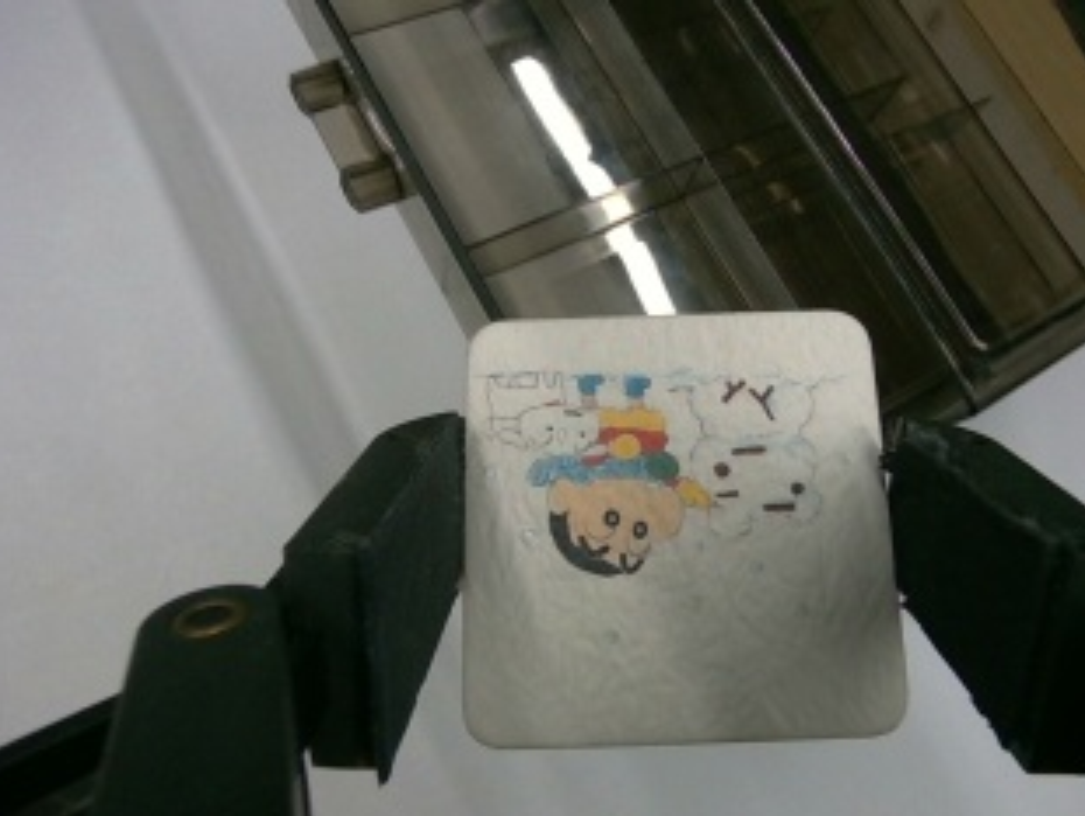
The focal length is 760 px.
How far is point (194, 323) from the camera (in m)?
0.219
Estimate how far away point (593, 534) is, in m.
0.091
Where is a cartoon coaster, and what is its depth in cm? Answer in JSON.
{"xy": [680, 618], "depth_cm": 8.9}
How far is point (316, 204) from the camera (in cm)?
24.0
